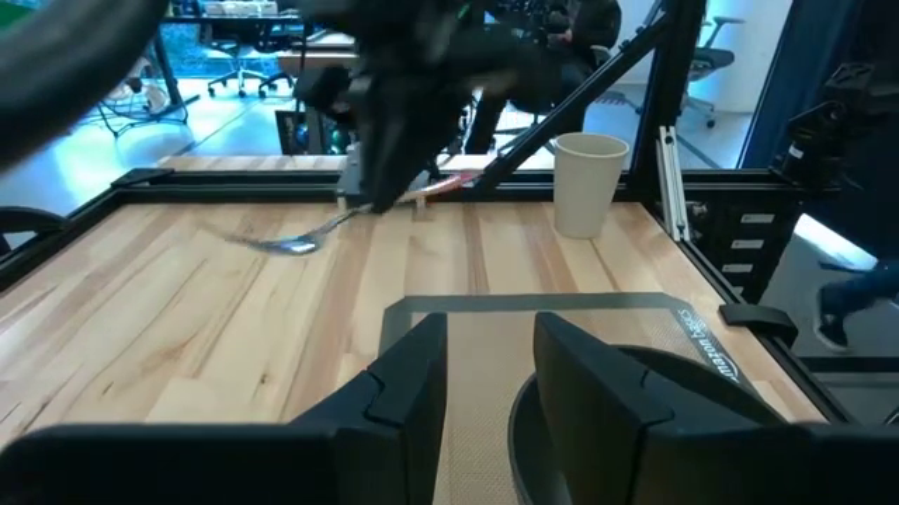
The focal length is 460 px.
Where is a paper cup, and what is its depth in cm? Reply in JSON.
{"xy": [592, 153], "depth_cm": 54.1}
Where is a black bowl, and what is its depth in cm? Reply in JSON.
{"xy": [526, 420], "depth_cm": 25.3}
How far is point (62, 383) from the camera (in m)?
0.359
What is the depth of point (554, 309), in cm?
44.3
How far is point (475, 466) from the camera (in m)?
0.302
